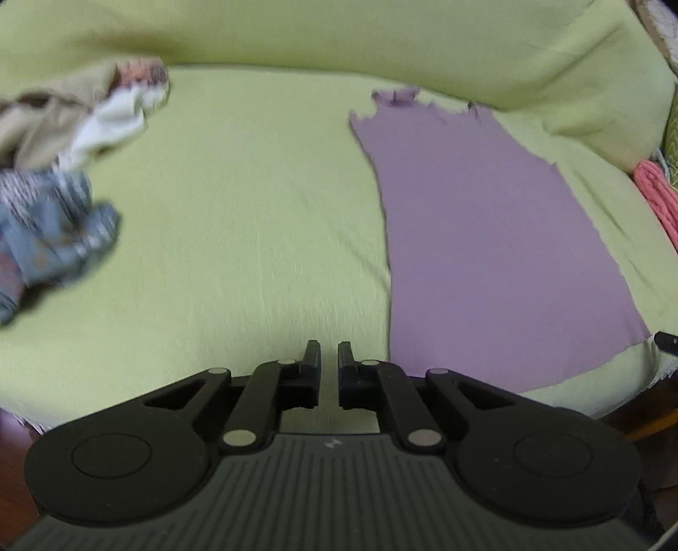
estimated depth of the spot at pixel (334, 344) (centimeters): 19.3
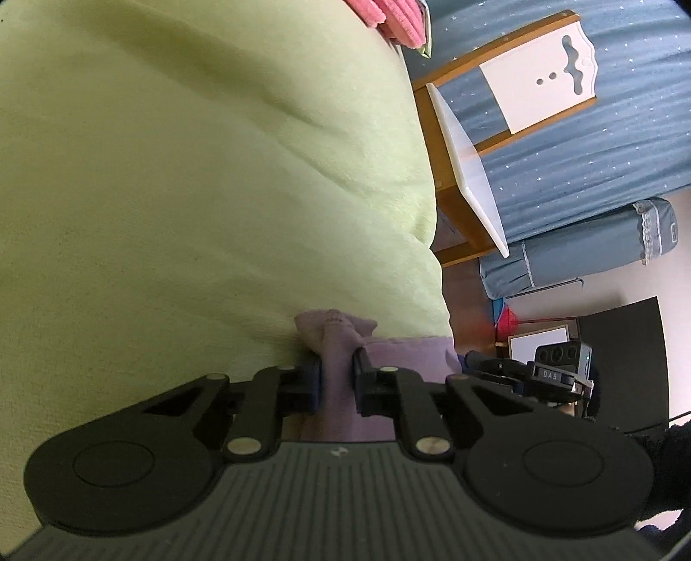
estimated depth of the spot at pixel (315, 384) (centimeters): 10.5
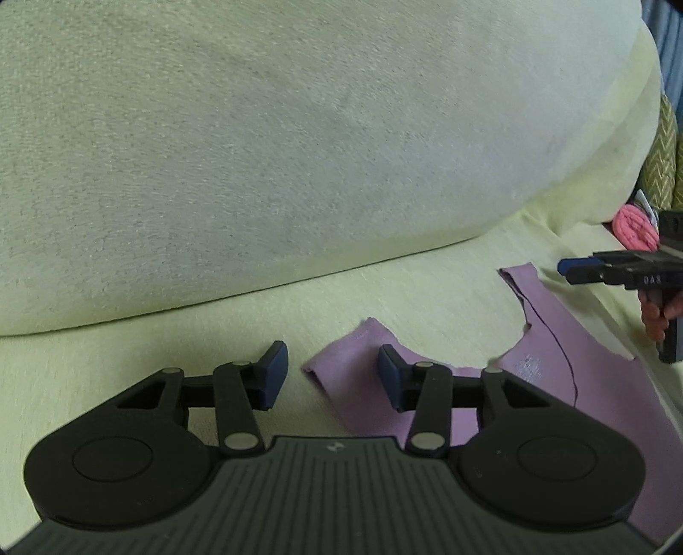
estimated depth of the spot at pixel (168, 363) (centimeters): 13.5
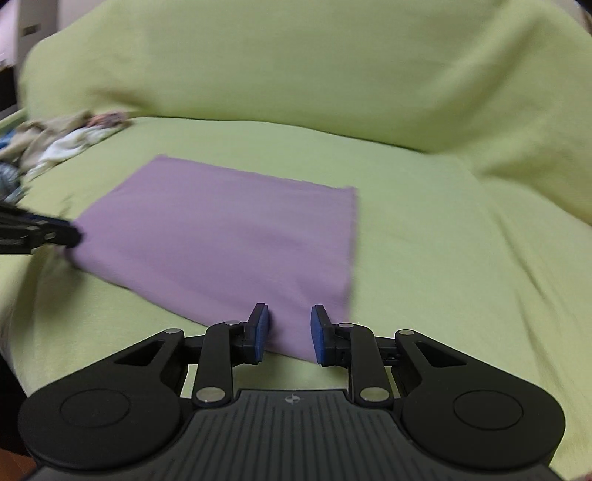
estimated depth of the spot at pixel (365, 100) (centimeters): 44.3
